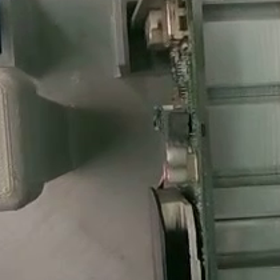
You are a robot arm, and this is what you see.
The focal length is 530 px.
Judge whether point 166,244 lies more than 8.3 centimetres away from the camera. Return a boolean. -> true
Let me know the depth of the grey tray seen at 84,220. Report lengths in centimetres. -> The camera is 24.7 centimetres from the grey tray seen at 84,220.
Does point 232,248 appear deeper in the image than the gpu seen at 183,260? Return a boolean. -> true
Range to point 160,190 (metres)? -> That's 0.188 metres.
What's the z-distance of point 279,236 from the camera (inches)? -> About 9.9 inches from the camera.
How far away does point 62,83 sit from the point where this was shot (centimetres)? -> 24.6 centimetres or so.
